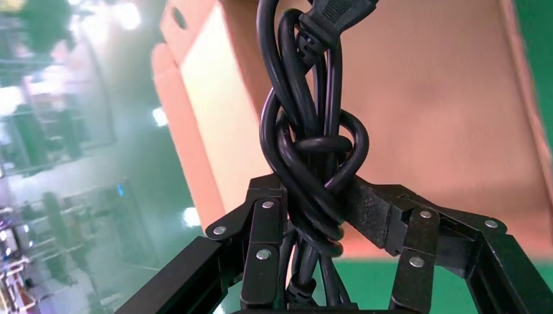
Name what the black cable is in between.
the gripper's two jaws
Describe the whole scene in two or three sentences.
A bundle of black cable is held between the two black jaws of a gripper, with an open cardboard box behind it. The box rests on a green surface, and a blurry indoor space with bright lights or reflections appears on the left.
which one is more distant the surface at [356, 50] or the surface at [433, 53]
the surface at [356, 50]
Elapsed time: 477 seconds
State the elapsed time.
477 seconds
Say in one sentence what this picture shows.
A black two-fingered gripper holds a bundled black cable in front of an open cardboard box on a green surface.
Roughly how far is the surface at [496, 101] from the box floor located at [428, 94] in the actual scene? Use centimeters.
~4.3 centimetres
